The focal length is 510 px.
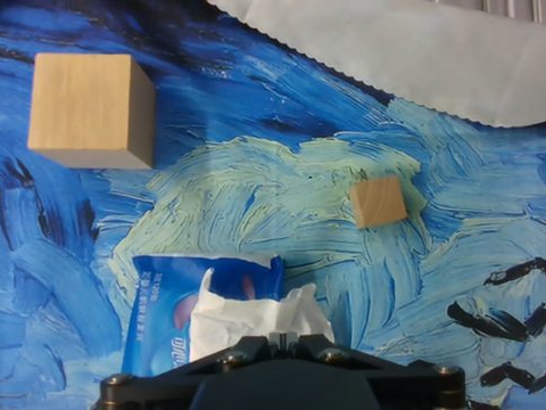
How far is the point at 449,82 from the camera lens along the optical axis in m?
0.364

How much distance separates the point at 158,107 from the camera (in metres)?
0.367

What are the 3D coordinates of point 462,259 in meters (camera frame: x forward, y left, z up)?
(0.351, -0.131, -0.037)

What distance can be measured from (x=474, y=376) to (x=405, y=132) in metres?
0.173

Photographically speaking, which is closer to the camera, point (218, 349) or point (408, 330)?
point (218, 349)

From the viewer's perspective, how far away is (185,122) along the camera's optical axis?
0.366 m

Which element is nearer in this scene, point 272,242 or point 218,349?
point 218,349

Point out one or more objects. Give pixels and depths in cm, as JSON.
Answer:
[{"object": "large wooden cube", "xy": [92, 108], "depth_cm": 31.0}, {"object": "crumpled white napkin", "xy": [255, 321], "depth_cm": 29.1}, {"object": "small blue tissue pack", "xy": [158, 325], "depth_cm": 30.0}]

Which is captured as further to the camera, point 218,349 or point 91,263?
point 91,263

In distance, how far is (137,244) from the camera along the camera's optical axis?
1.163 feet

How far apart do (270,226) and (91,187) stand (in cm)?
12.6

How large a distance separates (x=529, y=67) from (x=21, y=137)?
361 millimetres

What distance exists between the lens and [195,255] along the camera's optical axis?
31.5 cm

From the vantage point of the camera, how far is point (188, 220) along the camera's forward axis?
1.170 ft

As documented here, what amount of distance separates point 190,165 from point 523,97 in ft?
0.792

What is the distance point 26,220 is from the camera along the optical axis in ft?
1.170

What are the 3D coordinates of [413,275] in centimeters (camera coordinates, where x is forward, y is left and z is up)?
(35.0, -9.6, -4.8)

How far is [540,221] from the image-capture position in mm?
355
